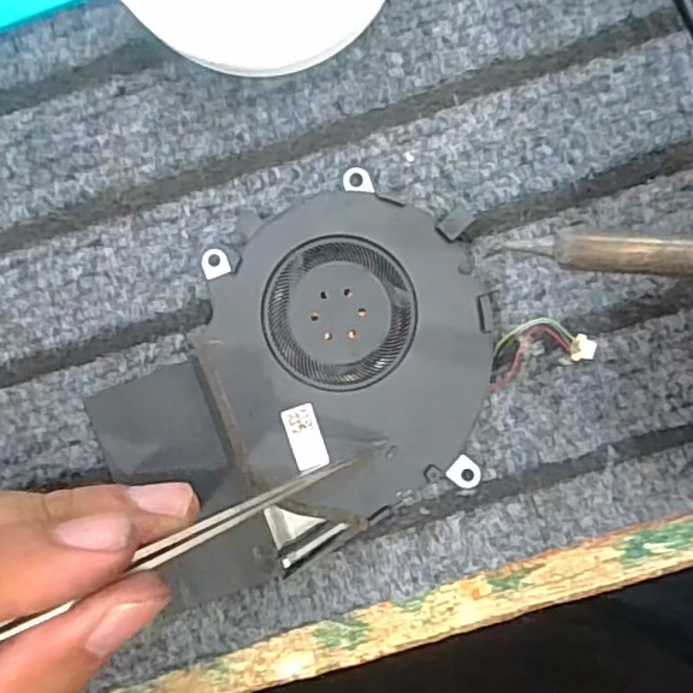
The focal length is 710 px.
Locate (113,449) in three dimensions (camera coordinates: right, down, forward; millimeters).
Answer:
(-64, 28, 196)

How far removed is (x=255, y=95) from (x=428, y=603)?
0.148 meters

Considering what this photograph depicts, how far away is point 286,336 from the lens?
0.611 feet

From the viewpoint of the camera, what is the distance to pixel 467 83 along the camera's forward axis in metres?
0.190

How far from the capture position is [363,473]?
0.611ft

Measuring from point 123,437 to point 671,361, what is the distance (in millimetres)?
150

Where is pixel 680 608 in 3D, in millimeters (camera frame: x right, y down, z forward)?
(181, 142, 386)

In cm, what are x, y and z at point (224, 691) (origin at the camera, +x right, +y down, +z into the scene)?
(-3.5, 9.9, 20.4)

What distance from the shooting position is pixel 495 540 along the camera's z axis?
0.195 meters

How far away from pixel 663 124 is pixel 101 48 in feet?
0.498

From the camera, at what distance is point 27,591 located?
4.46 inches

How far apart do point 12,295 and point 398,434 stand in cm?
11.3

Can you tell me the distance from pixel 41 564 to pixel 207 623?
94mm

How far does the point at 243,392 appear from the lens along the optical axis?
0.186 m

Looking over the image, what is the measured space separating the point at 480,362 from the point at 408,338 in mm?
20

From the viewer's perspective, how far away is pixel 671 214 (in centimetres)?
18.9

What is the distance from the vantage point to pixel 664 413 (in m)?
0.191

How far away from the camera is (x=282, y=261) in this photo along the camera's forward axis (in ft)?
0.608
